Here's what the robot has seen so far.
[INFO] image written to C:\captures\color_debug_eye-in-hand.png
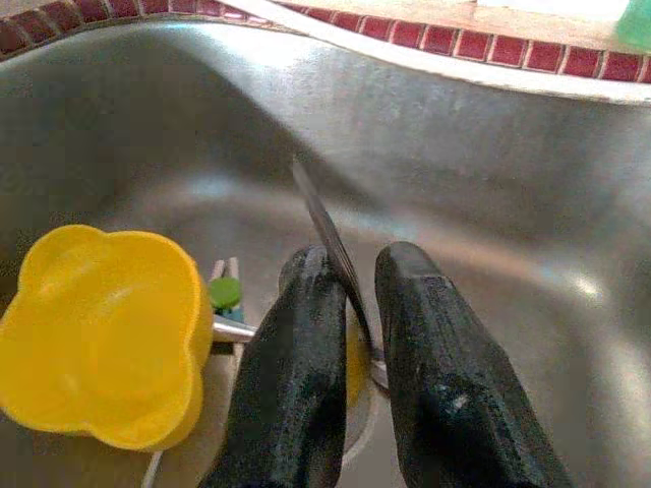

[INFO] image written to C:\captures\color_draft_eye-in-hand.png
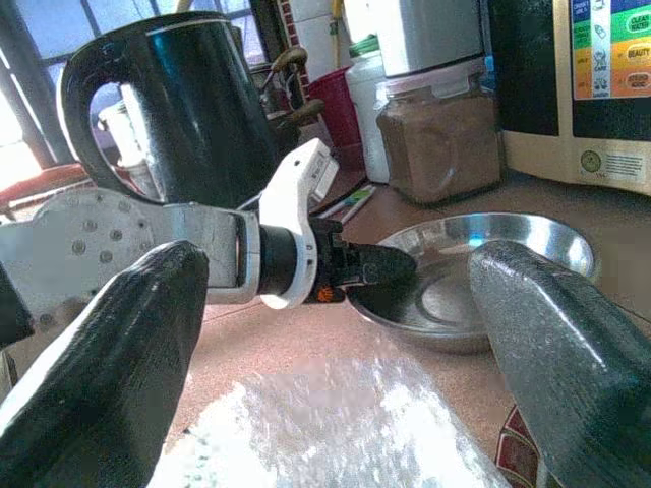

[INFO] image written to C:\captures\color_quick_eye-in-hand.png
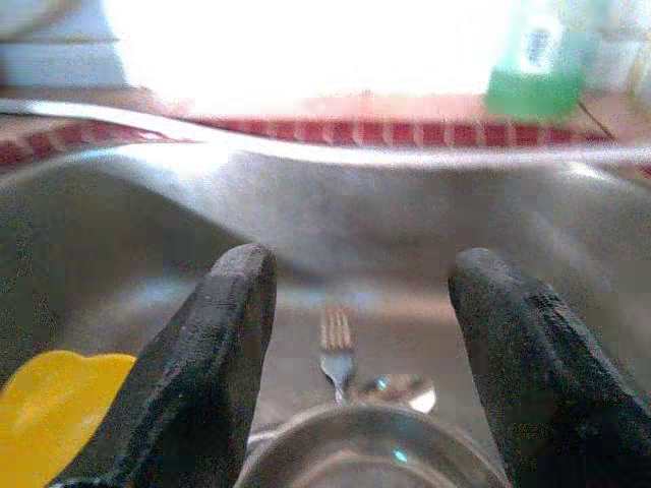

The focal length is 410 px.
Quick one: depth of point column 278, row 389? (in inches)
11.4 inches
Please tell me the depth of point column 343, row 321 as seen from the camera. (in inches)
12.7 inches
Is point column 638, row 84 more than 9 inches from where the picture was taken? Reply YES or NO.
YES
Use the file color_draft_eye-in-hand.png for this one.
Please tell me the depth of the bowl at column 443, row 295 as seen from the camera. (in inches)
11.9 inches
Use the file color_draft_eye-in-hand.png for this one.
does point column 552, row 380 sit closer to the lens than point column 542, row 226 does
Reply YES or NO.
YES
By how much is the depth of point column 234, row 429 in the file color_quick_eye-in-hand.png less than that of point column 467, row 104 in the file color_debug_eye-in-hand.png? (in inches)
6.5 inches
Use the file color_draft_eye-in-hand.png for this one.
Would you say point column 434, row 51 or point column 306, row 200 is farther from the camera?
Point column 434, row 51
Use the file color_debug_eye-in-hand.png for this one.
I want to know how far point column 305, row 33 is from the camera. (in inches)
9.4 inches
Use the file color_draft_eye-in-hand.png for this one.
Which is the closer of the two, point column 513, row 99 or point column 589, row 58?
Point column 589, row 58
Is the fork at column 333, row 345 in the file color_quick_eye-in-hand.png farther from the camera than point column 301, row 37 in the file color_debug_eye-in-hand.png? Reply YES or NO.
YES
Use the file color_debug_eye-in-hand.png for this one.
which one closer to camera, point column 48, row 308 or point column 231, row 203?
Point column 48, row 308
